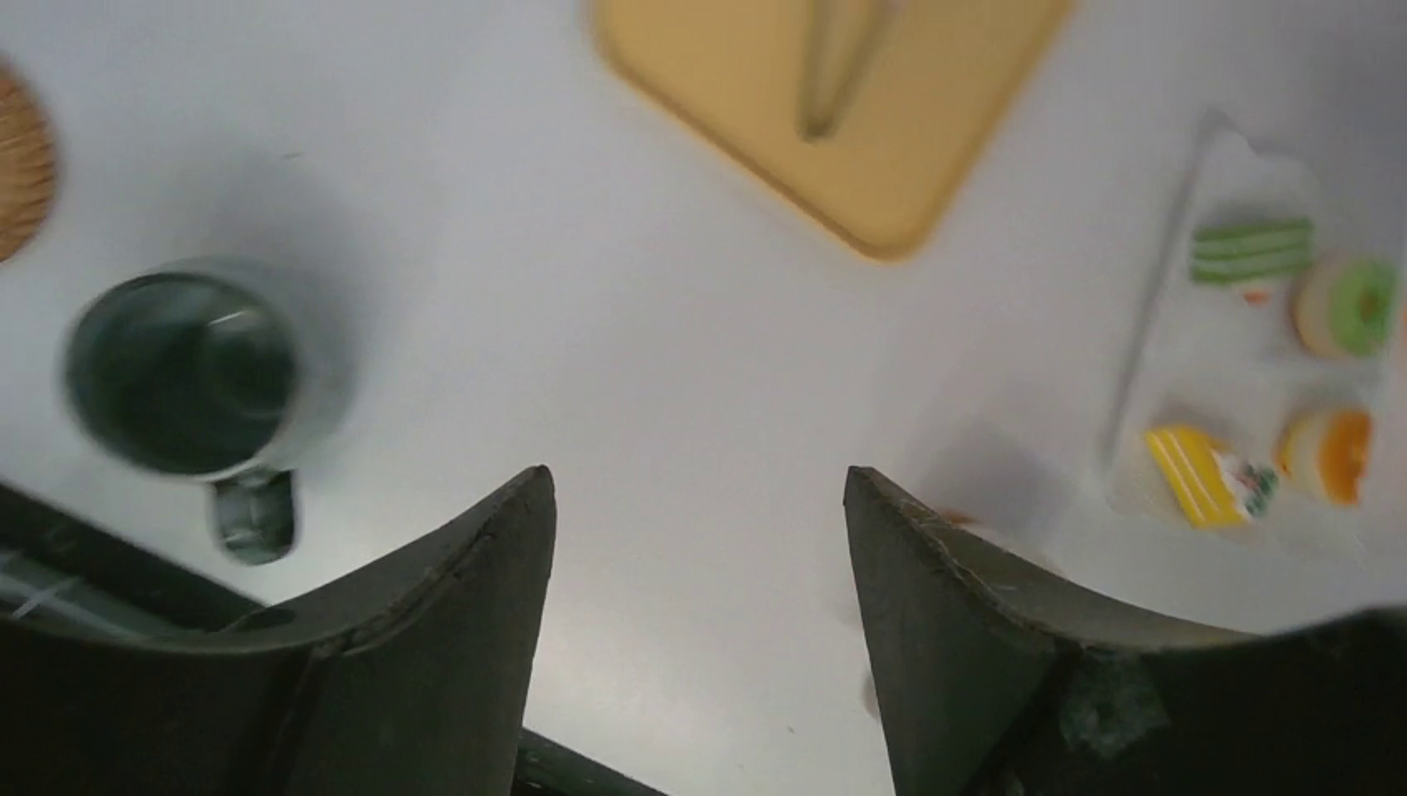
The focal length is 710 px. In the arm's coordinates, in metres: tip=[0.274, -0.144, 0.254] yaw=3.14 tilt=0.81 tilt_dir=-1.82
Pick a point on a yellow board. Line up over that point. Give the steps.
Yellow board: pixel (710, 53)
Going straight down, the gripper lands at: (592, 388)
Error right in the picture ≈ 0.066 m
Error up in the picture ≈ 0.177 m
Picture right, in the arm's axes = (cos(yaw), sin(yaw)) = (cos(3.14), sin(3.14)) = (-1.000, 0.002)
Picture up, in the arm's axes = (-sin(yaw), cos(yaw)) = (-0.002, -1.000)
Move = error right × picture right + error up × picture up = 0.066 × (-1.000, 0.002) + 0.177 × (-0.002, -1.000) = (-0.066, -0.177) m
New position = tip + move = (0.274, -0.144) + (-0.066, -0.177) = (0.208, -0.321) m
Length of the move = √((-0.066)² + (-0.177)²) = 0.189 m
Lined up before the move (within 0.02 m)? 0.189 ≥ 0.02, so no
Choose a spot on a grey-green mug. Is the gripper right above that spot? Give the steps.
Grey-green mug: pixel (203, 382)
Going straight down, the gripper lands at: (592, 388)
Error right in the picture ≈ -0.184 m
Error up in the picture ≈ 0.010 m
Picture right, in the arm's axes = (cos(yaw), sin(yaw)) = (cos(3.14), sin(3.14)) = (-1.000, 0.002)
Picture up, in the arm's axes = (-sin(yaw), cos(yaw)) = (-0.002, -1.000)
Move = error right × picture right + error up × picture up = -0.184 × (-1.000, 0.002) + 0.010 × (-0.002, -1.000) = (0.184, -0.010) m
New position = tip + move = (0.274, -0.144) + (0.184, -0.010) = (0.458, -0.154) m
Length of the move = √(0.184² + (-0.010)²) = 0.184 m
Lined up (within 0.02 m)? 0.184 ≥ 0.02, so no
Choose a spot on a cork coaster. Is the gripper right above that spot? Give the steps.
Cork coaster: pixel (37, 153)
Going straight down, the gripper lands at: (592, 388)
Error right in the picture ≈ -0.241 m
Error up in the picture ≈ 0.113 m
Picture right, in the arm's axes = (cos(yaw), sin(yaw)) = (cos(3.14), sin(3.14)) = (-1.000, 0.002)
Picture up, in the arm's axes = (-sin(yaw), cos(yaw)) = (-0.002, -1.000)
Move = error right × picture right + error up × picture up = -0.241 × (-1.000, 0.002) + 0.113 × (-0.002, -1.000) = (0.241, -0.113) m
New position = tip + move = (0.274, -0.144) + (0.241, -0.113) = (0.515, -0.257) m
Length of the move = √(0.241² + (-0.113)²) = 0.266 m
Lined up (within 0.02 m)? 0.266 ≥ 0.02, so no
